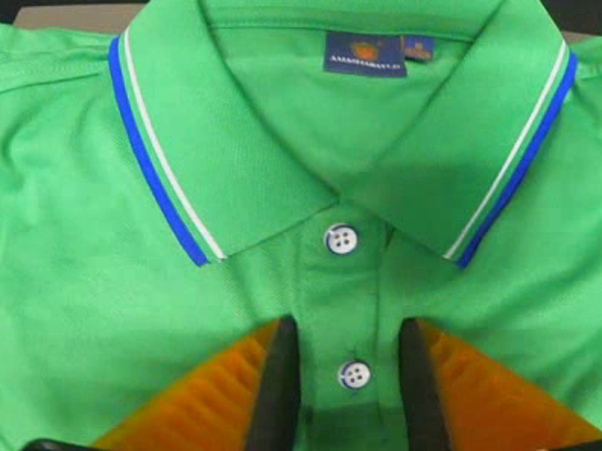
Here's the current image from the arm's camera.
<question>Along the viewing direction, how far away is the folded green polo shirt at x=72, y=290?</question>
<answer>roughly 13.7 centimetres</answer>
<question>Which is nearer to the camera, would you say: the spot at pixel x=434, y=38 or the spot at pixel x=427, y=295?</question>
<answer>the spot at pixel x=427, y=295</answer>
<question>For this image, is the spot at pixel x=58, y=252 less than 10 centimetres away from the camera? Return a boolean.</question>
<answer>false</answer>
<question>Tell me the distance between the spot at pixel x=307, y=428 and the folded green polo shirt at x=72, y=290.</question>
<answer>roughly 8.2 centimetres</answer>
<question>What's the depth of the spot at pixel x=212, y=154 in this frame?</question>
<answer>roughly 14.2 centimetres</answer>
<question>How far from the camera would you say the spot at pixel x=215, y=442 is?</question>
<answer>roughly 8.7 centimetres</answer>
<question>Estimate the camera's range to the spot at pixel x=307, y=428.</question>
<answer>roughly 12.9 centimetres</answer>
